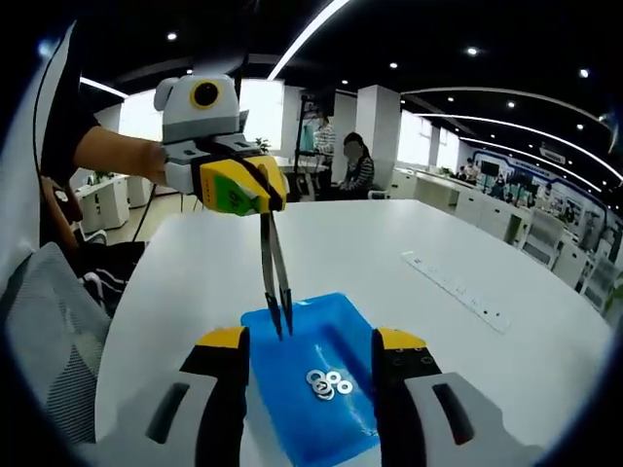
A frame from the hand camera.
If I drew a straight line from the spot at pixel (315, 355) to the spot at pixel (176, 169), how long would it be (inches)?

8.9 inches

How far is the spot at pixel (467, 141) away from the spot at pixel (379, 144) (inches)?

156.2 inches

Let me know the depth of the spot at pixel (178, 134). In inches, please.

5.3 inches

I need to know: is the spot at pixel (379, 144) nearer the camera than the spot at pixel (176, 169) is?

No

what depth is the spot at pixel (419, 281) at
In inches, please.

13.9 inches

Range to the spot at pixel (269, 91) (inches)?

137.7 inches

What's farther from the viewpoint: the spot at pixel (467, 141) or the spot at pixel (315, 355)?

The spot at pixel (467, 141)

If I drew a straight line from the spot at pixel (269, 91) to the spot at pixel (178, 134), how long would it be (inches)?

180.8 inches

